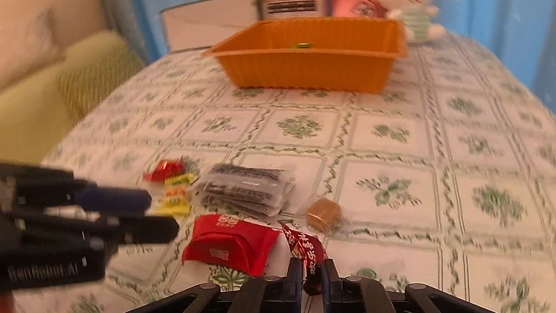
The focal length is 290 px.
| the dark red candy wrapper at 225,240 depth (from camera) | 7 in |
